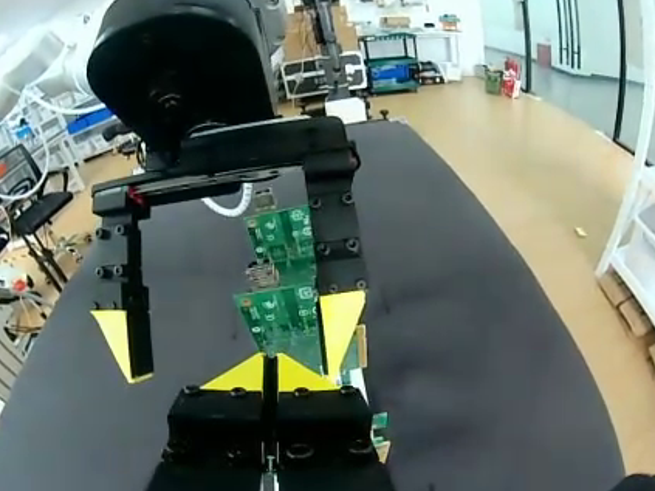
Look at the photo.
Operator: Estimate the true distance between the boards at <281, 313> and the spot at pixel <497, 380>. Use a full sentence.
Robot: The distance from the boards at <281, 313> to the spot at pixel <497, 380> is 20.4 cm.
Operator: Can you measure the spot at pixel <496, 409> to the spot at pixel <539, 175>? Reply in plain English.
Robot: Straight-line distance, the spot at pixel <496, 409> to the spot at pixel <539, 175>: 210.6 cm.
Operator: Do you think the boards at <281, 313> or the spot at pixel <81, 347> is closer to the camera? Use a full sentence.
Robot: Weighing the boards at <281, 313> against the spot at pixel <81, 347> for camera distance, the nearer is the boards at <281, 313>.
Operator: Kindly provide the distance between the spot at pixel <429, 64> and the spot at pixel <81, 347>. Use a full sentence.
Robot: Taking depth into account, the spot at pixel <429, 64> and the spot at pixel <81, 347> are 432.4 cm apart.
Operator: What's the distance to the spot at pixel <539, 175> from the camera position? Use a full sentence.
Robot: The depth at the spot at pixel <539, 175> is 179.9 cm.
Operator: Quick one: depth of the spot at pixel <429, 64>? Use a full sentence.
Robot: The distance from the camera to the spot at pixel <429, 64> comes out to 352.4 cm.
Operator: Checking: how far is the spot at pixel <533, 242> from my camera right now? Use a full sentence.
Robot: Along the camera's viewing axis, the spot at pixel <533, 242> is 138.1 cm out.
